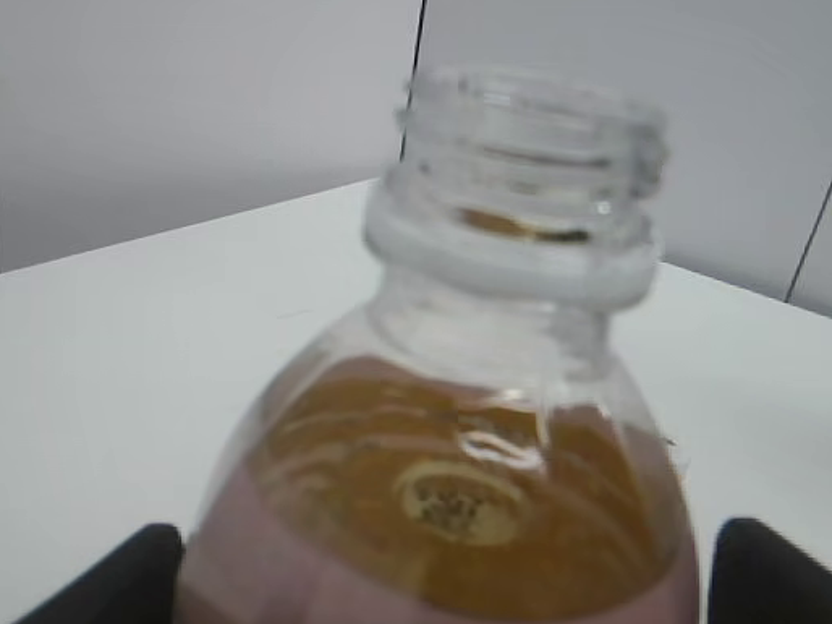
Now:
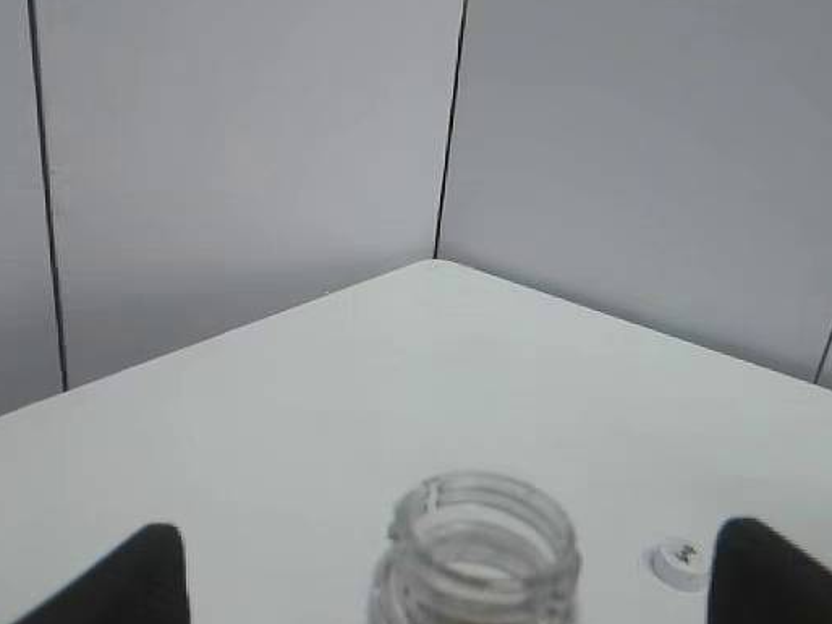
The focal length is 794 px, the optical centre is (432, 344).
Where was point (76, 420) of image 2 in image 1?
[5, 306]
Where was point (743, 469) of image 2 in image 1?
[719, 375]
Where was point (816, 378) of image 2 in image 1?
[788, 297]
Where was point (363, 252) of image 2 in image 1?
[323, 163]
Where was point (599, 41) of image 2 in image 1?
out of view
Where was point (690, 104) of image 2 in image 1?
[671, 6]
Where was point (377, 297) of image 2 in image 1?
[338, 207]
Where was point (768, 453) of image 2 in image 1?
[743, 361]
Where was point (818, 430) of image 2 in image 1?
[792, 343]
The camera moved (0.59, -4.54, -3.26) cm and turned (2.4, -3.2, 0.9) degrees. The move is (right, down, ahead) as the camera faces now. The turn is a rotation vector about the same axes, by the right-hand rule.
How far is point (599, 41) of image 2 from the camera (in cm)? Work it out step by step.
Match in image 1: out of view, so can't triangulate
Estimated depth ~ 71.3 cm
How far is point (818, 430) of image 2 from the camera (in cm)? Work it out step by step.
Match in image 1: (792, 343)
Lens distortion: small
With the camera's turn undone = (792, 343) rotated by (-2.4, 3.2, -0.9) degrees = (847, 371)
Parallax in y = 371 - 430 = -59 px
Pixels from centre = 371 - 344 = 27 px
Depth = (focal length * move down - pixels from centre * move ahead) / parallax = (794 * (-4.54) - 27 * (-3.26)) / (-59) = (-3604.76 - (-88.02)) / (-59) = -3516.74 / (-59) = 59.6 cm
